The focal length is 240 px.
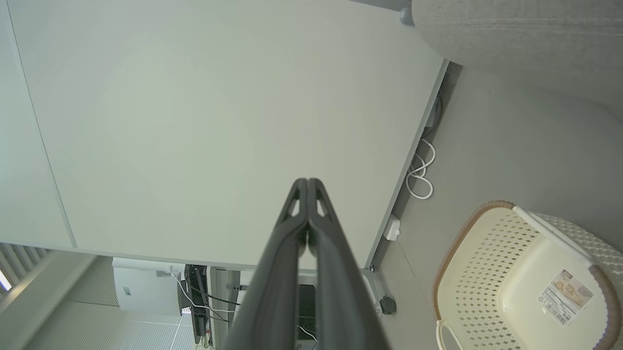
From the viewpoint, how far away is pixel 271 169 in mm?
777

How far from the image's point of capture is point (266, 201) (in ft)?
2.738

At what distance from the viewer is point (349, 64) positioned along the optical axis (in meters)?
0.649

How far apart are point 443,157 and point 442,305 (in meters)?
0.432

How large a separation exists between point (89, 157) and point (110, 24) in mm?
403

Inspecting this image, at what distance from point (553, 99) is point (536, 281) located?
34.6 cm

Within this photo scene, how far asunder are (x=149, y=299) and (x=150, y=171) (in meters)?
0.890

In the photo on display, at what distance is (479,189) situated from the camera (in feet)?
1.927

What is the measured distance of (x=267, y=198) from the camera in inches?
32.64

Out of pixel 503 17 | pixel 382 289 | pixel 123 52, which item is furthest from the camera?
pixel 382 289

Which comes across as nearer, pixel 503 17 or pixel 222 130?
pixel 503 17

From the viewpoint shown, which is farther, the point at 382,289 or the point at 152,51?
the point at 382,289

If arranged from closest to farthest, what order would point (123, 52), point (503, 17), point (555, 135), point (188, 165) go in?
point (503, 17), point (555, 135), point (123, 52), point (188, 165)

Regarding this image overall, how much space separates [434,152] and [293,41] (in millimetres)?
551

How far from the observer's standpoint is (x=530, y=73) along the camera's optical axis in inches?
8.91

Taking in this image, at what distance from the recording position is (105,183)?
75.8 centimetres

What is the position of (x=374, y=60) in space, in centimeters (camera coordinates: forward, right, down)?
(64.8, 17.7, -31.1)

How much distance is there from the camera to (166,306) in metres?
1.256

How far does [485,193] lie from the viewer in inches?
22.33

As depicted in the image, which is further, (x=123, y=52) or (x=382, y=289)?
(x=382, y=289)

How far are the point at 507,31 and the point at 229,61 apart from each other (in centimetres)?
59.8

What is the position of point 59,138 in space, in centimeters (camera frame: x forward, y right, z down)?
(67.7, -74.7, -10.4)

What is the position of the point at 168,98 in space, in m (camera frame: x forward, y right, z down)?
(0.650, -0.389, -0.208)
